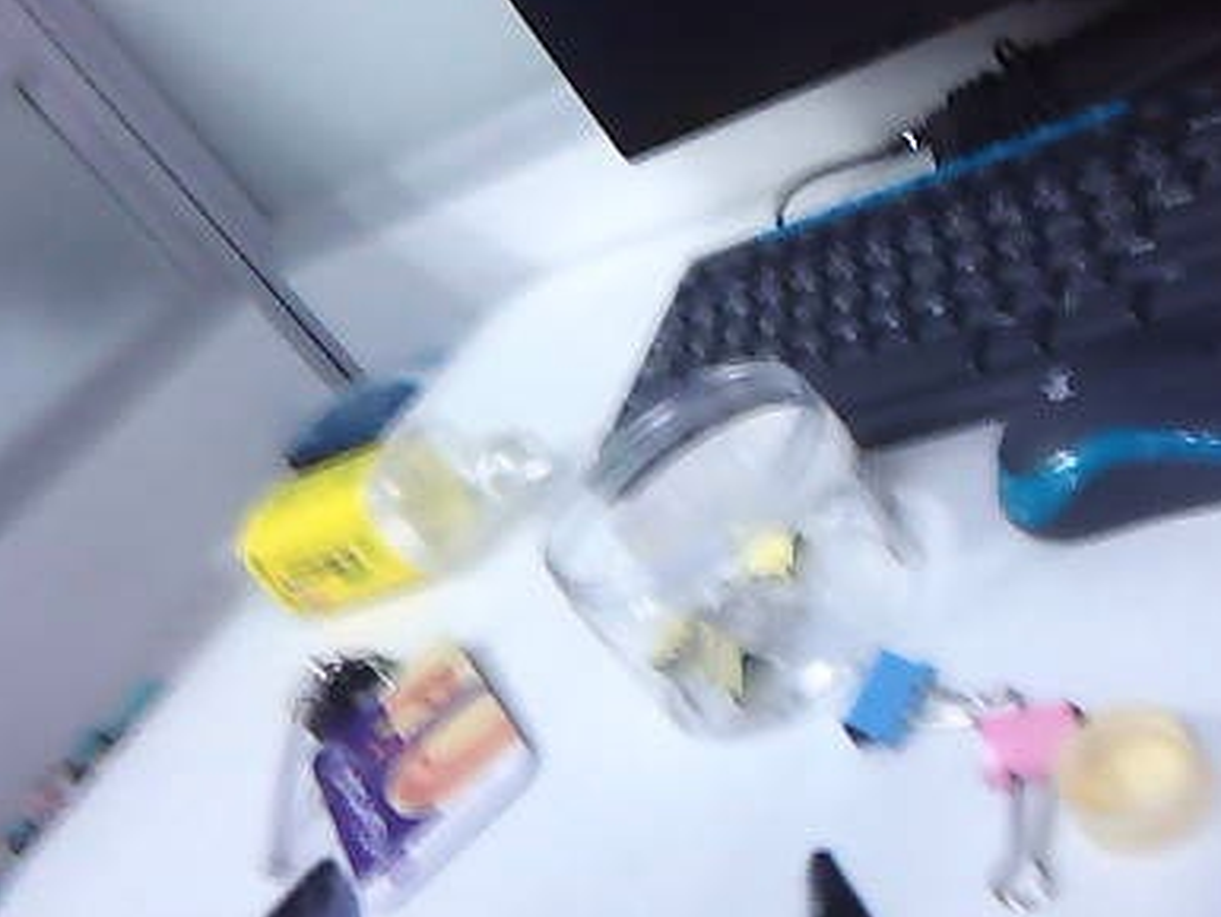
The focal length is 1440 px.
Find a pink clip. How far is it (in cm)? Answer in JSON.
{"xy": [1025, 737], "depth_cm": 35.0}
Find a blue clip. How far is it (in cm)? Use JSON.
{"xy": [899, 683], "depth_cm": 39.4}
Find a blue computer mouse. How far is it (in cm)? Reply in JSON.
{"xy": [1165, 420], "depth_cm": 38.1}
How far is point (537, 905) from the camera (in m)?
0.423
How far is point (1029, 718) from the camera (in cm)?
35.2
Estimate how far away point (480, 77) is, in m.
0.873
